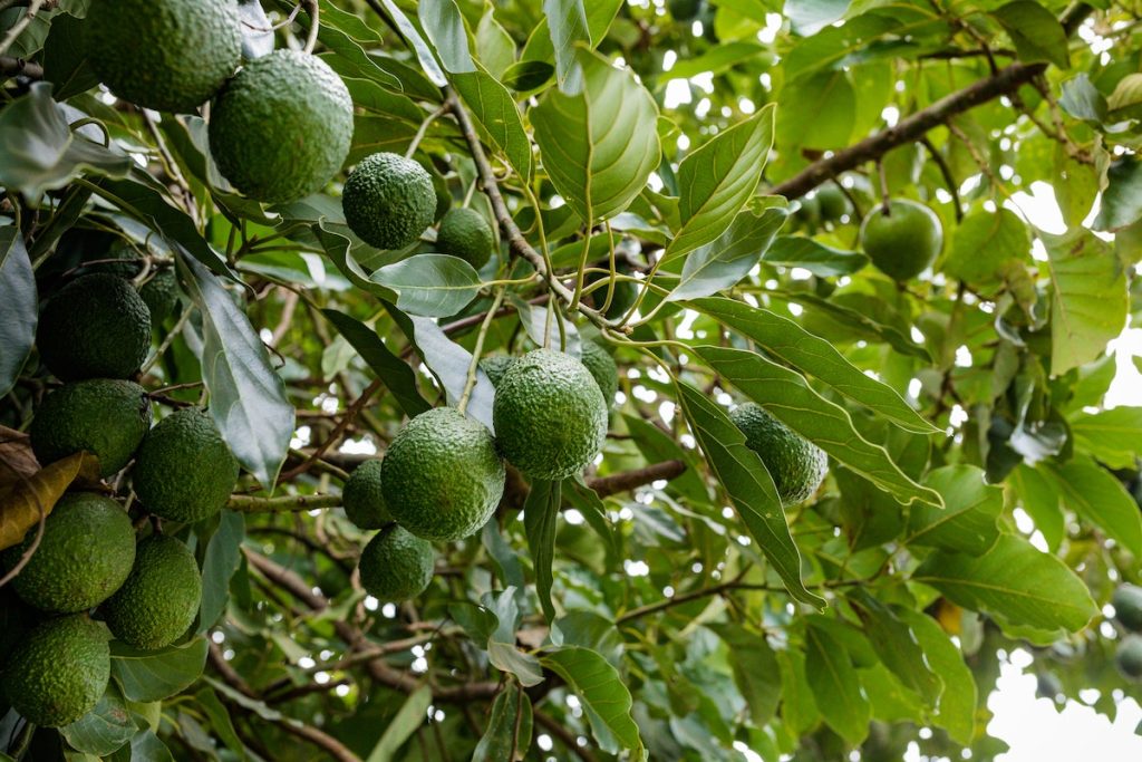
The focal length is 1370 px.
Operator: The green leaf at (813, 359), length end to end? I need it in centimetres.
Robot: 17.1 cm
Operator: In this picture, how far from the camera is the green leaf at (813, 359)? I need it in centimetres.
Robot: 85.6 cm
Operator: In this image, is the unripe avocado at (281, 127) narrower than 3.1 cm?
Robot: no
